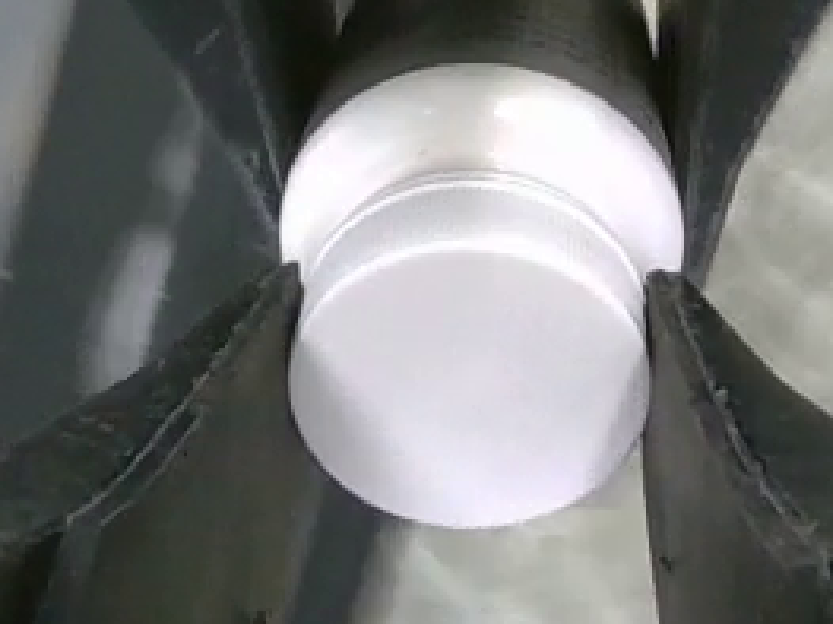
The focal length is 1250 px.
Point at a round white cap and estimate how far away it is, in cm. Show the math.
Location: (470, 359)
Endpoints: (468, 172), (468, 527)
Size in the image = 527 - 172 = 355 px
Real size ≈ 4.0 cm
Distance = focal length · real size / size in the image = 1250 · 4.0 / 355 = 14.1 cm
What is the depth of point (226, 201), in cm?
39.4
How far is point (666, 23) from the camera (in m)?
0.17
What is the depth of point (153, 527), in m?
0.09
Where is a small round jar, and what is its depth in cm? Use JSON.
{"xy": [483, 213], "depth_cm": 12.8}
